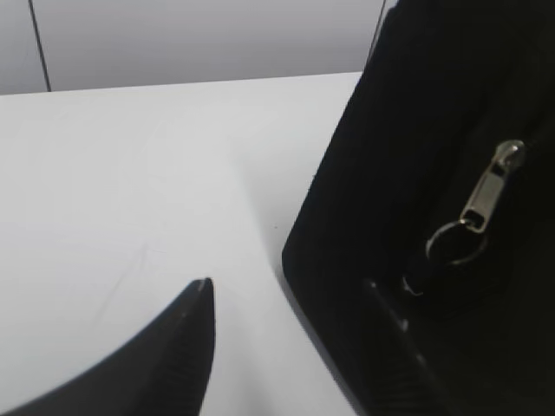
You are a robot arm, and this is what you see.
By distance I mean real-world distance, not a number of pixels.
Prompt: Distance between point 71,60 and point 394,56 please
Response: 40.2 centimeters

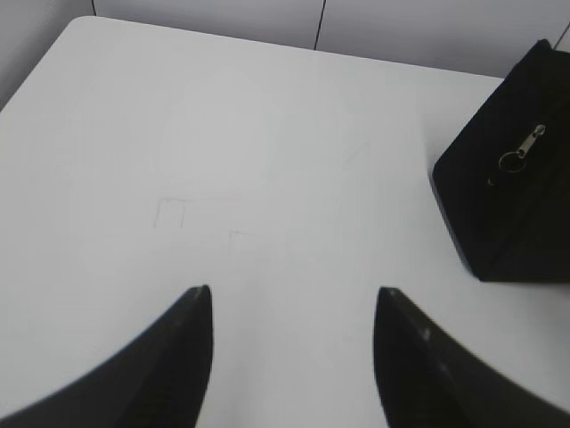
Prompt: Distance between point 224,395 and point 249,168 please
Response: 23.2 centimeters

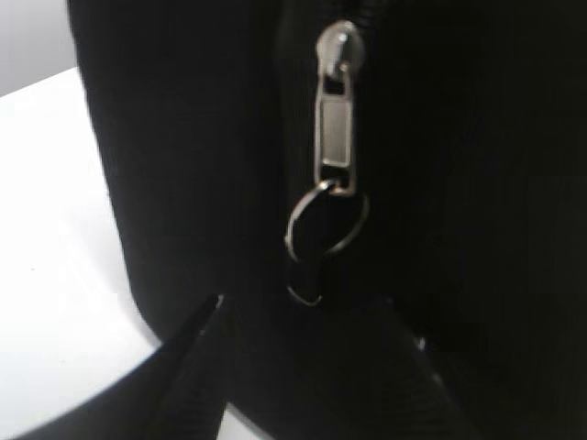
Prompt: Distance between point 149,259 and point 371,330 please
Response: 7.6 centimeters

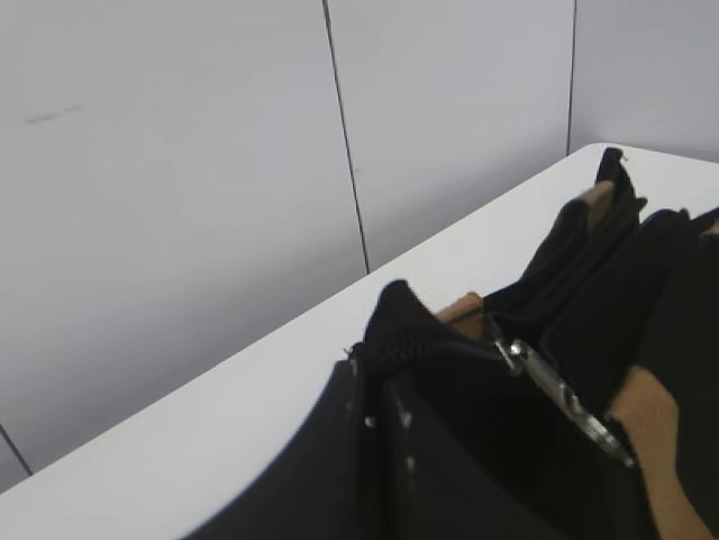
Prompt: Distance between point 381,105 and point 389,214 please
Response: 13.6 centimeters

